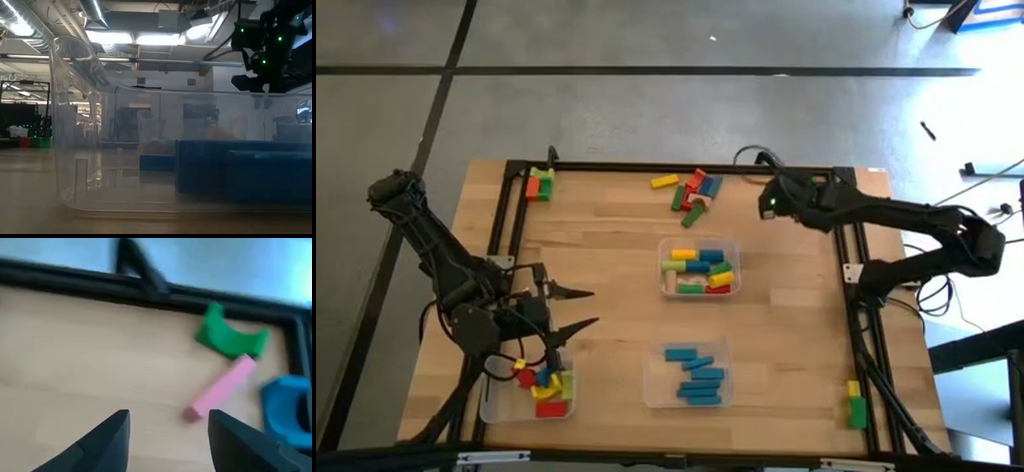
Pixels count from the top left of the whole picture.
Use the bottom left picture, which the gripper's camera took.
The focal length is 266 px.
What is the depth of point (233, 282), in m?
0.31
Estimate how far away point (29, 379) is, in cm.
23.8
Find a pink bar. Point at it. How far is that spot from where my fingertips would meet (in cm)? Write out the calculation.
Where the fingertips would meet: pixel (170, 423), depth ≈ 10.9 cm
Pink bar: pixel (220, 385), depth ≈ 23.4 cm
Ahead = object depth - fingertip depth = 23.4 - 10.9 = 12.5 cm
Right of the fingertips ≈ 5.6 cm
Down from the fingertips ≈ -1.2 cm
Straight-line distance = sqrt(ahead^2 + right^2 + down^2) = sqrt(12.5^2 + 5.6^2 + (-1.2)^2) = 13.7 cm
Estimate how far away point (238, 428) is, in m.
0.09
